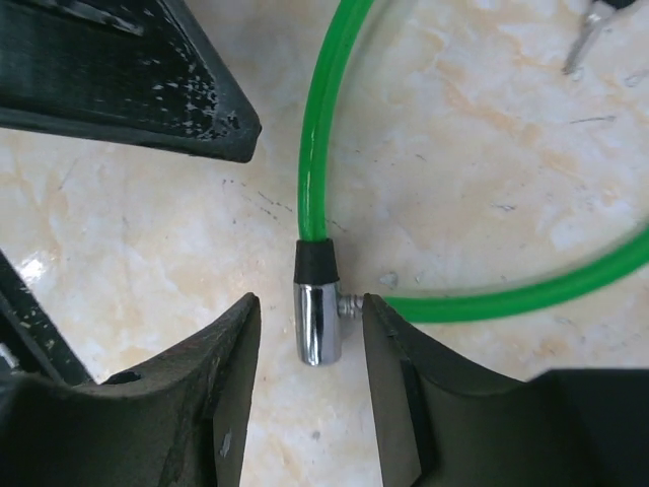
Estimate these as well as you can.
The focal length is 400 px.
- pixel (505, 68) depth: 7 in
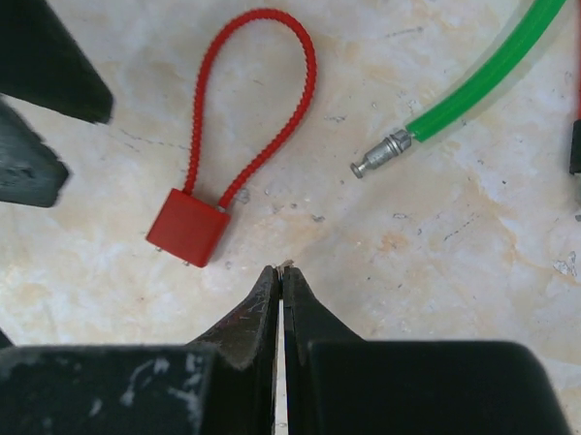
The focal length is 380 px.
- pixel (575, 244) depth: 7 in
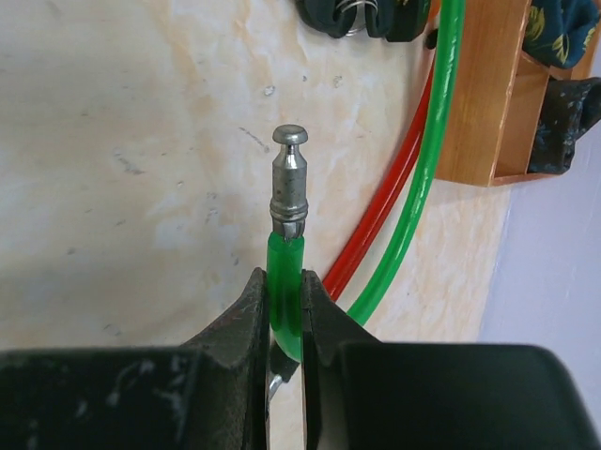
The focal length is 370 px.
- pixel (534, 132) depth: 12 in
